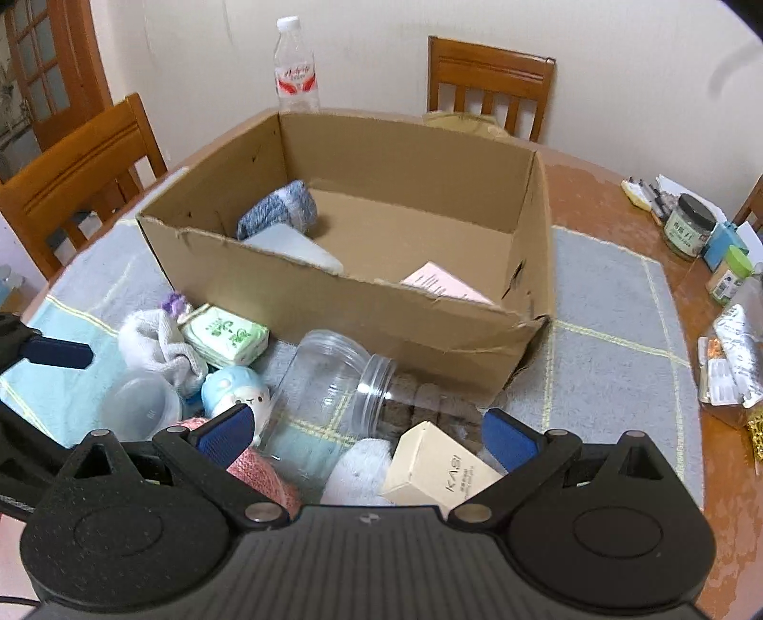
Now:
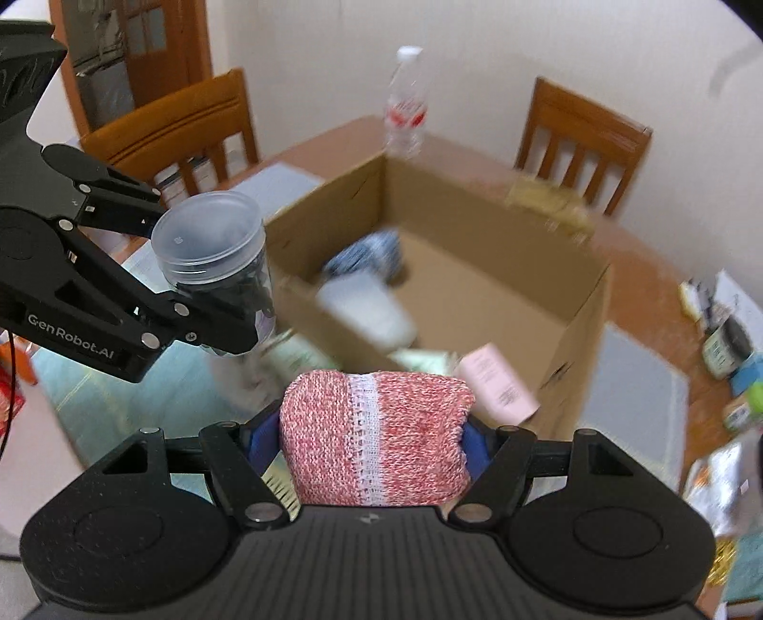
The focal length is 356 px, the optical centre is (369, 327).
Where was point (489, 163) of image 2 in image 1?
[395, 119]
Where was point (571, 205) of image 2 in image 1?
[485, 124]
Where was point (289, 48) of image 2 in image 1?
[185, 74]
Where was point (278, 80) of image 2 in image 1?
[180, 109]
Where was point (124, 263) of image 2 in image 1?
[47, 295]
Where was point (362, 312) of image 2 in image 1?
hidden
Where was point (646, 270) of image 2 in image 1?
[581, 176]
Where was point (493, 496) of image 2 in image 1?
on the gripper
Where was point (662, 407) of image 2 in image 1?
[643, 292]
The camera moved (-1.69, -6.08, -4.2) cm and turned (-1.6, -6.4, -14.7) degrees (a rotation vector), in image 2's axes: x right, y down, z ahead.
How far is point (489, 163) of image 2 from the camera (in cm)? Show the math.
In image 1: (395, 119)
Lens distortion: too large to triangulate
Depth by eye ~ 60.4 cm
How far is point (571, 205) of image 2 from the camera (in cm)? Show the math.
In image 1: (485, 124)
Lens distortion: too large to triangulate
Depth by eye ~ 43.2 cm
